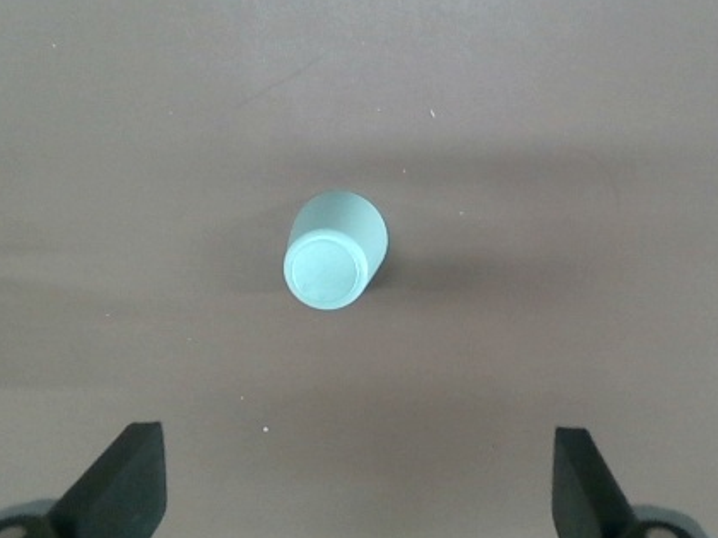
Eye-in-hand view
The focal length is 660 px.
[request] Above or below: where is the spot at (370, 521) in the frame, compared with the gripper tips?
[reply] Below
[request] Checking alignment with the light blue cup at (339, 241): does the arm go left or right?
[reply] Left
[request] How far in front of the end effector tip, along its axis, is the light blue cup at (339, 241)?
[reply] 0.270 m
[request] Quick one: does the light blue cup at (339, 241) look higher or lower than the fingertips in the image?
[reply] Higher
